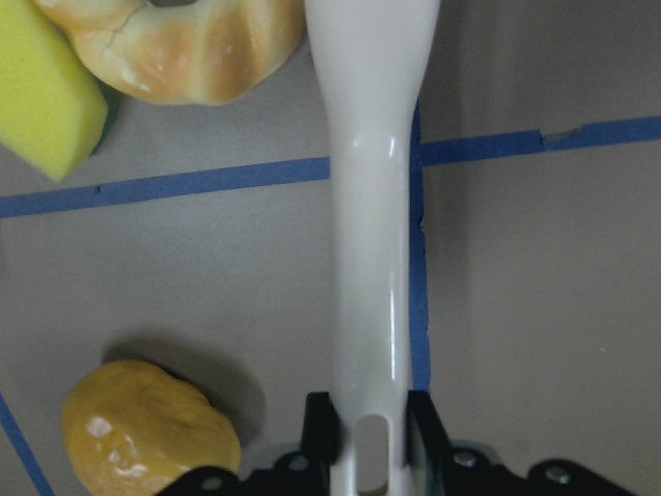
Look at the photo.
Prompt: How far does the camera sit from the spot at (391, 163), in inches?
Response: about 5.2 in

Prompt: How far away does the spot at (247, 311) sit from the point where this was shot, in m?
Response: about 0.239 m

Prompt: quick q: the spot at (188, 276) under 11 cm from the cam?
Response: nope

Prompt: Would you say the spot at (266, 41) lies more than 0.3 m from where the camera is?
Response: nope

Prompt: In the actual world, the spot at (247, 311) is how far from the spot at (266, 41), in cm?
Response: about 12.8 cm

